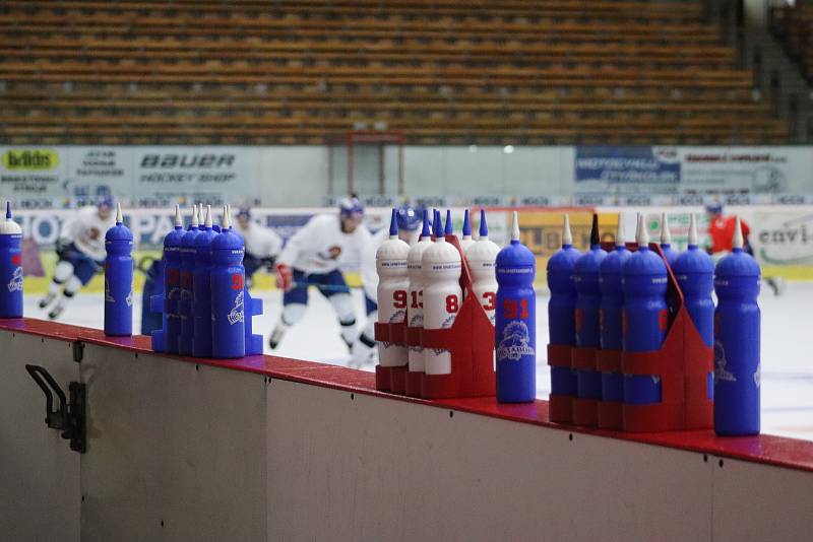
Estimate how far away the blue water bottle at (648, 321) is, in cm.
499.2
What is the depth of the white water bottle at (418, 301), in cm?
615.2
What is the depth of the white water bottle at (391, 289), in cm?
648.8
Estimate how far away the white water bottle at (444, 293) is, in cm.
601.2
